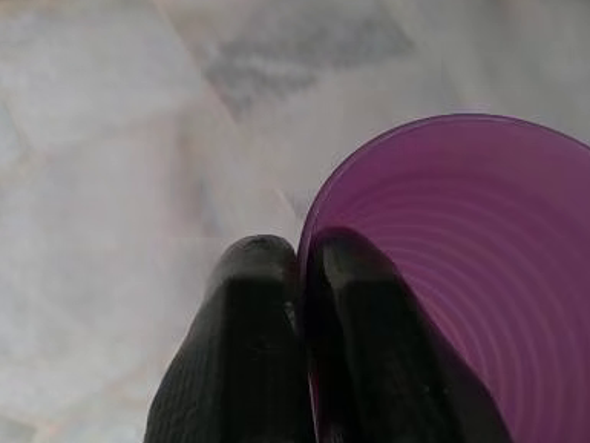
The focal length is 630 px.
Measure the straight-line distance from point [327, 94] to point [314, 20].
(A) 38.8 cm (B) 20.2 cm (C) 10.6 cm (D) 5.5 cm
Answer: C
Please tell me the depth of point [77, 16] as seen from the camera.
(A) 123.1 cm (B) 80.2 cm
Answer: B
Point [327, 94] is it farther from camera than point [454, 258]?
(A) No (B) Yes
Answer: B
